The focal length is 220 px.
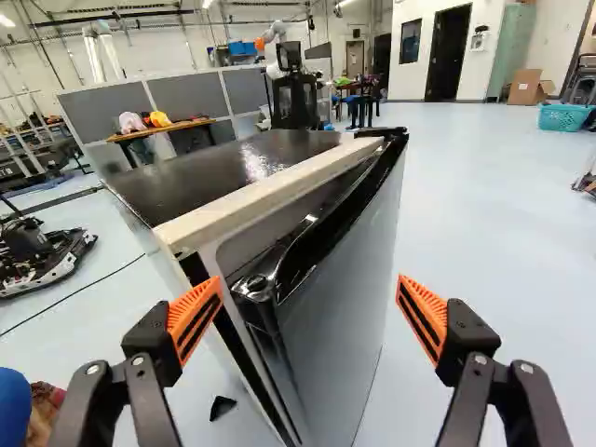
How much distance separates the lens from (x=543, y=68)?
14.109 ft

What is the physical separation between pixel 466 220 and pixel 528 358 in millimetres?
965

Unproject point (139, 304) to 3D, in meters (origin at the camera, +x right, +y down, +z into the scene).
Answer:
(-0.917, 0.390, 1.208)

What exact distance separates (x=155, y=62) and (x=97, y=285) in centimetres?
593.8

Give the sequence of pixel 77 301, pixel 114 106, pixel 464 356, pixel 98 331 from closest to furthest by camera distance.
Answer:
pixel 464 356 < pixel 98 331 < pixel 77 301 < pixel 114 106

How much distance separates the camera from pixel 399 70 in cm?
641.0

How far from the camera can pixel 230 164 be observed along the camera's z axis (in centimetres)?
38.5

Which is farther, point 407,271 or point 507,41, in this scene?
point 507,41

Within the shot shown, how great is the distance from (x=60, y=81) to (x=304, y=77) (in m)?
5.926

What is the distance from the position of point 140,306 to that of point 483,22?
24.831 ft

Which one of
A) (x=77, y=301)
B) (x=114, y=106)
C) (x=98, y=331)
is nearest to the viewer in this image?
(x=98, y=331)

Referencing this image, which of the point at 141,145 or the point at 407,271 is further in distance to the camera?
the point at 141,145

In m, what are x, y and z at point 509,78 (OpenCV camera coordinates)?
(4.553, -3.461, 4.826)

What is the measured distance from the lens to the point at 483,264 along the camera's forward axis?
45.98 inches

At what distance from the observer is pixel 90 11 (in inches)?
155.25

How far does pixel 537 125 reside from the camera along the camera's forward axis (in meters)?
3.173

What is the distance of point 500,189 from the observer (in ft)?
5.962

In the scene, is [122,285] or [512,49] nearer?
[122,285]

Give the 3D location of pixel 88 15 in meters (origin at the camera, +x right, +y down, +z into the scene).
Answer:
(-4.166, -4.145, 3.940)

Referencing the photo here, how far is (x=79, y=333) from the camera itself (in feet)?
3.545

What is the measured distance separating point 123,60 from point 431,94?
753.6 centimetres

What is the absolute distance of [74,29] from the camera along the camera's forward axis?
404.1 cm

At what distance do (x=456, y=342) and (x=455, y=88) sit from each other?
24.742ft
